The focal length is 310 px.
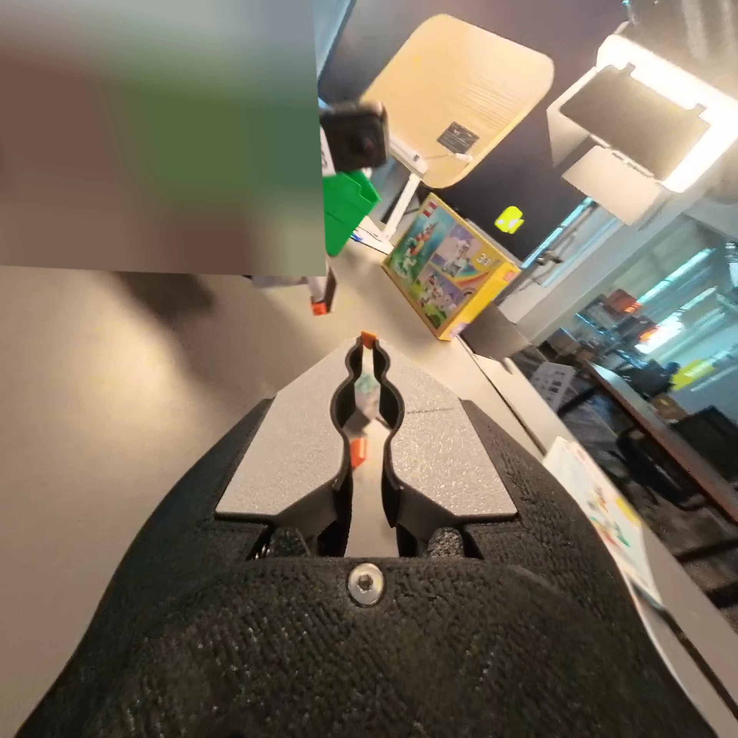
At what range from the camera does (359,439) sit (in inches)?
8.65

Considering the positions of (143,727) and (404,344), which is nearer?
(143,727)

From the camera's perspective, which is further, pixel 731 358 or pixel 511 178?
pixel 731 358

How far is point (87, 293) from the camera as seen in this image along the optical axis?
18.5 cm

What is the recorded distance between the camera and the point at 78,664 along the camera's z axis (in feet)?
0.147

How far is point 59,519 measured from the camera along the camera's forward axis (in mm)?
114

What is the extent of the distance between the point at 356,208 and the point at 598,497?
1.612 ft

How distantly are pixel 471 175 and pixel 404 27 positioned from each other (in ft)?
2.192

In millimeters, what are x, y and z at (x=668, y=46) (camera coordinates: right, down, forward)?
(374, -403, 387)

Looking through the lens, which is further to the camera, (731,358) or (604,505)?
(731,358)

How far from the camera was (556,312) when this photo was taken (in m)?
4.830

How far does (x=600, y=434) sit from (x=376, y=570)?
4.695m

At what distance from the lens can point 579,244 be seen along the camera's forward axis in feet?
14.481

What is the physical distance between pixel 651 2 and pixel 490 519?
216.0cm

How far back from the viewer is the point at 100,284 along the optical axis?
0.641 ft

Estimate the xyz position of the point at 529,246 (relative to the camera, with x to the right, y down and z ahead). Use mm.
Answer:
(1079, -828, 2087)

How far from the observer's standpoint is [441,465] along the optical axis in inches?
2.94

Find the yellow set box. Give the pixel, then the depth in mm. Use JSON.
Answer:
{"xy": [447, 267], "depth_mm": 467}
